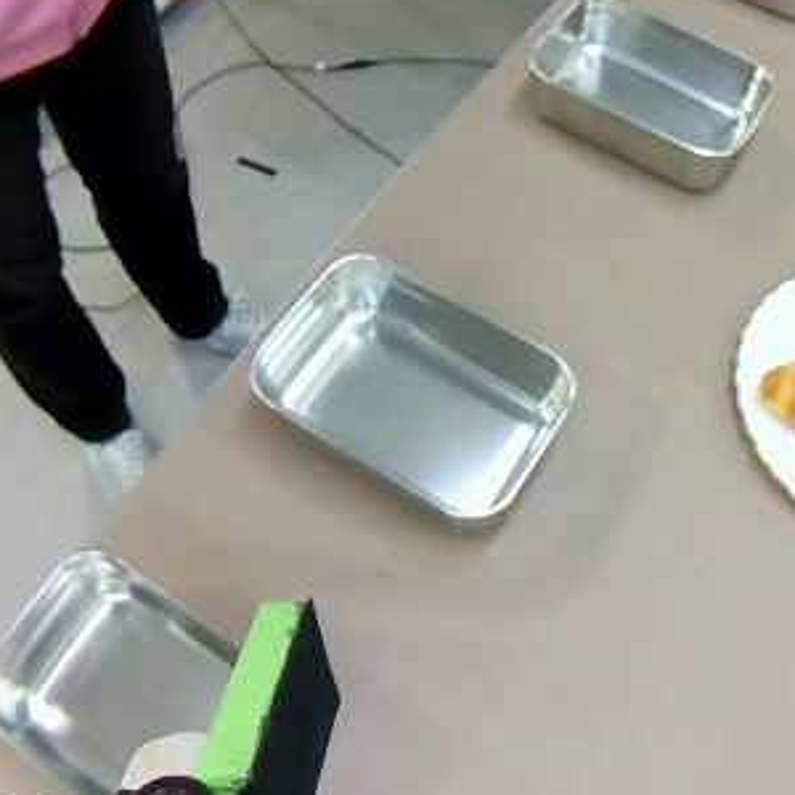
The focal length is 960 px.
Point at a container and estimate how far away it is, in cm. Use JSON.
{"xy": [674, 104], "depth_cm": 80.2}
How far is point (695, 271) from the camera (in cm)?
71.6
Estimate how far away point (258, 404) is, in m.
0.626
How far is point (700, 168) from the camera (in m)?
0.730
